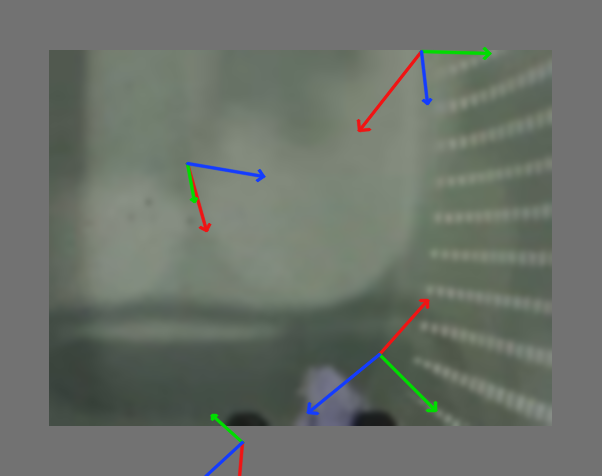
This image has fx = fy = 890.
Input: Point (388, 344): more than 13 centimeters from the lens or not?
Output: yes
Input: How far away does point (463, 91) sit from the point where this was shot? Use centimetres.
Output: 25.3 centimeters
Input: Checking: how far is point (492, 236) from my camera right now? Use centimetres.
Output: 23.1 centimeters
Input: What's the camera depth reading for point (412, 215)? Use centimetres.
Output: 26.9 centimeters
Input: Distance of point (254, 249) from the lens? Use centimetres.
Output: 26.3 centimeters
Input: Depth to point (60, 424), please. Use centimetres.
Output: 25.0 centimeters
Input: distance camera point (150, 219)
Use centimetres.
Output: 25.9 centimeters
